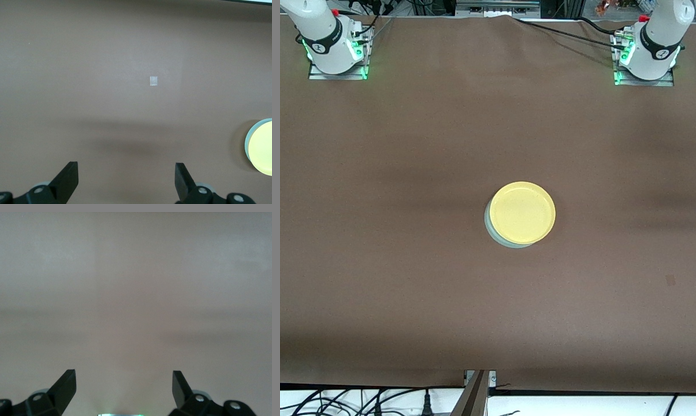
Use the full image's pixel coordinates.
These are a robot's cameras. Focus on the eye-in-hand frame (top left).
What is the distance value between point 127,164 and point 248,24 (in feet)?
2.016

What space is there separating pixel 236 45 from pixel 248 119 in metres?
0.252

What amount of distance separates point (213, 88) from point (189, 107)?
0.104 meters

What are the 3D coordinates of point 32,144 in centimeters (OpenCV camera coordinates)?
(-35.7, 13.9, 55.6)

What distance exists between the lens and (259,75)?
0.546 metres

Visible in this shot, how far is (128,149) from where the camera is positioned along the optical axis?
1.836 feet

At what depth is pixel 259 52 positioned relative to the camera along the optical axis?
540mm

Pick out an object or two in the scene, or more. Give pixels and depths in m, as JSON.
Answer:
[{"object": "yellow plate", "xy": [263, 148], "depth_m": 0.550}]

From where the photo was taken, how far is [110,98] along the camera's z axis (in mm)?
547

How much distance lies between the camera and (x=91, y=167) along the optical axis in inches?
22.17

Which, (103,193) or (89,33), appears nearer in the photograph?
(89,33)

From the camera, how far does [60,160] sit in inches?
22.07

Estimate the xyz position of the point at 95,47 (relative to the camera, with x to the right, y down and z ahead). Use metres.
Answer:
(-0.138, -0.184, 0.535)

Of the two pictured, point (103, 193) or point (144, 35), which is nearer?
point (144, 35)

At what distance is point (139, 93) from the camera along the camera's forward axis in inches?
21.51

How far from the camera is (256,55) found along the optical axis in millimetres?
541

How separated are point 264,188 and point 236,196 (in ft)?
2.172

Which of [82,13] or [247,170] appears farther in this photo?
[247,170]
